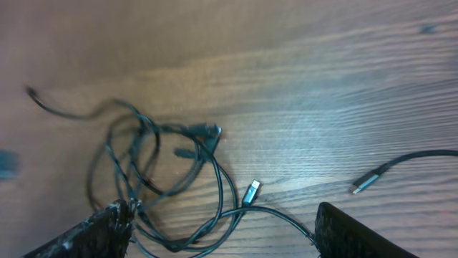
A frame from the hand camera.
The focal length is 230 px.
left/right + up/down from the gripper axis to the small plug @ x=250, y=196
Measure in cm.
right 2.5, down 10.0
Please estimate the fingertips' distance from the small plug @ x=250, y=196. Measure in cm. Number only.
16.3
